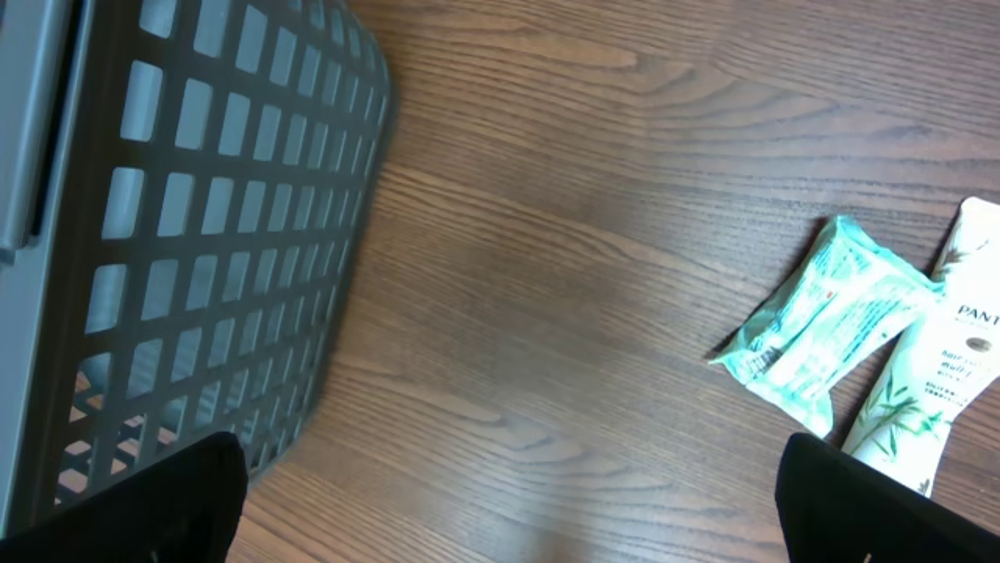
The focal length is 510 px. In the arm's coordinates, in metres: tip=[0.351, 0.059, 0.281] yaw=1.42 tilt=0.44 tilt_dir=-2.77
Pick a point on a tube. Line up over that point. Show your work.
Tube: pixel (942, 368)
Going straight down, the gripper lands at: (588, 298)
Offset right in the picture: about 0.220 m
Offset up in the picture: about -0.033 m
Picture right, in the arm's axes = (cos(yaw), sin(yaw)) = (cos(1.42), sin(1.42)) = (0.150, 0.989)
Picture up, in the arm's axes = (-sin(yaw), cos(yaw)) = (-0.989, 0.150)
Move = offset right * picture right + offset up * picture up = 0.220 * (0.150, 0.989) + (-0.033) * (-0.989, 0.150) = (0.066, 0.213) m
Goal = tip + move = (0.351, 0.059) + (0.066, 0.213) = (0.417, 0.272) m
Length of the move = sqrt(0.066^2 + 0.213^2) = 0.223 m
Lined up before moving (within 0.02 m)? 0.223 >= 0.02, so no
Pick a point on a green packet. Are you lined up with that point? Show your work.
Green packet: pixel (855, 294)
Going straight down, the gripper lands at: (588, 298)
Offset right in the picture: about 0.164 m
Offset up in the picture: about 0.012 m
Picture right, in the arm's axes = (cos(yaw), sin(yaw)) = (cos(1.42), sin(1.42)) = (0.150, 0.989)
Picture up, in the arm's axes = (-sin(yaw), cos(yaw)) = (-0.989, 0.150)
Move = offset right * picture right + offset up * picture up = 0.164 * (0.150, 0.989) + 0.012 * (-0.989, 0.150) = (0.013, 0.164) m
Goal = tip + move = (0.351, 0.059) + (0.013, 0.164) = (0.364, 0.223) m
Length of the move = sqrt(0.013^2 + 0.164^2) = 0.165 m
Lined up (within 0.02 m)? 0.165 >= 0.02, so no
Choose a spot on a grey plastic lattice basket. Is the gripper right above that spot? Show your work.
Grey plastic lattice basket: pixel (207, 122)
Going straight down, the gripper lands at: (588, 298)
Offset right in the picture: about -0.140 m
Offset up in the picture: about 0.088 m
Picture right, in the arm's axes = (cos(yaw), sin(yaw)) = (cos(1.42), sin(1.42)) = (0.150, 0.989)
Picture up, in the arm's axes = (-sin(yaw), cos(yaw)) = (-0.989, 0.150)
Move = offset right * picture right + offset up * picture up = -0.140 * (0.150, 0.989) + 0.088 * (-0.989, 0.150) = (-0.108, -0.125) m
Goal = tip + move = (0.351, 0.059) + (-0.108, -0.125) = (0.243, -0.066) m
Length of the move = sqrt((-0.108)^2 + (-0.125)^2) = 0.165 m
Lined up (within 0.02 m)? 0.165 >= 0.02, so no
